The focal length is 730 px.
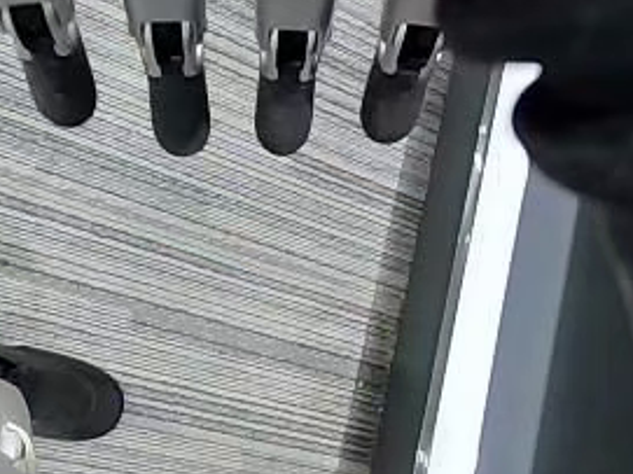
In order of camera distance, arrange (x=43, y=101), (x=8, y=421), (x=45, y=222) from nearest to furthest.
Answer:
1. (x=43, y=101)
2. (x=8, y=421)
3. (x=45, y=222)

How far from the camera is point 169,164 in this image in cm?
57.9

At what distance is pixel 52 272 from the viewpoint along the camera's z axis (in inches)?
20.90

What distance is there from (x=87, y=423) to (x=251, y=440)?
138 mm

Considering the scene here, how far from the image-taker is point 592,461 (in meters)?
0.585

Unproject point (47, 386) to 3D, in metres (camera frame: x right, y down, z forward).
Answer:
(-0.192, 0.107, 0.504)

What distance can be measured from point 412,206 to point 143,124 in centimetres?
25.5

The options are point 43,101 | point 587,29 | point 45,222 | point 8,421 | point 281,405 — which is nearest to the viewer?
point 587,29

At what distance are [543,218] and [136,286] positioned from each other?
32.1 centimetres

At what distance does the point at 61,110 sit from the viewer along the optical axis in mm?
170

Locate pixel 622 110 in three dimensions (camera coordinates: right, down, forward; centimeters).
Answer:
(2.4, -1.0, 6.1)

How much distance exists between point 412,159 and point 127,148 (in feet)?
0.862

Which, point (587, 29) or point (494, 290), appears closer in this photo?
point (587, 29)

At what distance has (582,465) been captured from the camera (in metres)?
0.580

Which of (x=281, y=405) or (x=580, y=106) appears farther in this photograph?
(x=281, y=405)

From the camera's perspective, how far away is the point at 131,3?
0.488 feet

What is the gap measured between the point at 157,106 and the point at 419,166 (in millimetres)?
525

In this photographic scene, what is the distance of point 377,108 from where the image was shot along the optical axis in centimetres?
18.8

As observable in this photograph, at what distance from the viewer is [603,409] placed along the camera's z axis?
0.594m

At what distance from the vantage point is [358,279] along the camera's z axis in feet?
2.129

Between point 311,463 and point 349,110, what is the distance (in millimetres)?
309

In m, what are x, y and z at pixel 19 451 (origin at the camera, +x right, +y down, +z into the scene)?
(-0.117, 0.085, 0.275)

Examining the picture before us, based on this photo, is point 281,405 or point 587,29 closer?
point 587,29
